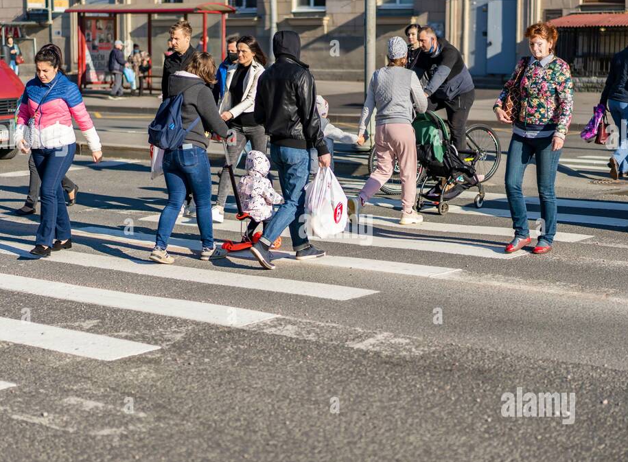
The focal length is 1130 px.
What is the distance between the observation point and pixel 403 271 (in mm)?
8905

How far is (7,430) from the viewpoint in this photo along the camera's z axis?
5182mm

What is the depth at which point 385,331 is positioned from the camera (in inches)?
272

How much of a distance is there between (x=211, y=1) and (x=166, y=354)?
34578mm

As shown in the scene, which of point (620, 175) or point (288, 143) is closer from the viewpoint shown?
point (288, 143)

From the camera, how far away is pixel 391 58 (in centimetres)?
1071

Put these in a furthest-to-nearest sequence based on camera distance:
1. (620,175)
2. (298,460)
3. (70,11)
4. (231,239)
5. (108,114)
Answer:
1. (70,11)
2. (108,114)
3. (620,175)
4. (231,239)
5. (298,460)

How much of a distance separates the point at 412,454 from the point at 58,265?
5.19m

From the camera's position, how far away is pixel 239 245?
9.40 m

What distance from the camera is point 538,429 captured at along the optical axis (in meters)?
5.11

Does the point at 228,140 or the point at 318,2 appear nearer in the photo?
the point at 228,140

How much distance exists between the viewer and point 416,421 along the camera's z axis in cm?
523

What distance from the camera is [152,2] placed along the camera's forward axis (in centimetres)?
4146

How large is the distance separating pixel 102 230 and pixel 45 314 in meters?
3.60

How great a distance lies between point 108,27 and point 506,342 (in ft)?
105

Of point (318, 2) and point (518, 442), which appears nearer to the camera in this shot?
point (518, 442)

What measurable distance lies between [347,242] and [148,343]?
3.94 m

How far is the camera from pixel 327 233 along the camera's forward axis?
923cm

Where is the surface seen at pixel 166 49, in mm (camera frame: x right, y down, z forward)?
(-4966, -6121, 38486)

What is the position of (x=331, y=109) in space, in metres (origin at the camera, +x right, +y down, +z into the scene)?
(0.41, -2.87, 26.94)

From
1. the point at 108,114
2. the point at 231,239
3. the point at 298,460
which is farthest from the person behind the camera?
the point at 108,114

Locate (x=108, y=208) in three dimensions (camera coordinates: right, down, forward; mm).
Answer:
(-2258, -248, 12548)

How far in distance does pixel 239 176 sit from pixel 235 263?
6.00 metres
